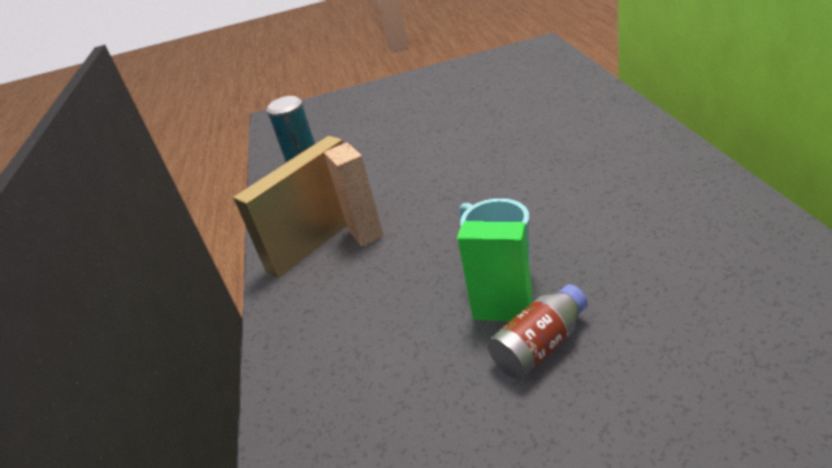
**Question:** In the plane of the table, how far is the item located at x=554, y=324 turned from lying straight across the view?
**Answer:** 41°

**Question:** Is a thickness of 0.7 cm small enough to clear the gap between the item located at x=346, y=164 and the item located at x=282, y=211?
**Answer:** Yes

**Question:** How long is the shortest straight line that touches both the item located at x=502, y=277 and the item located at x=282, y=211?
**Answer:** 25.1 cm

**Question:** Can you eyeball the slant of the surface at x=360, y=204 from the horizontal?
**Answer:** 90°

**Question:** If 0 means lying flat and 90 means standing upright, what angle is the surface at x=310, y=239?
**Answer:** 90°

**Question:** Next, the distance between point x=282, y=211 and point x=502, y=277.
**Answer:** 30.2 cm

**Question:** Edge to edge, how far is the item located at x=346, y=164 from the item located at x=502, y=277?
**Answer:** 19.0 cm

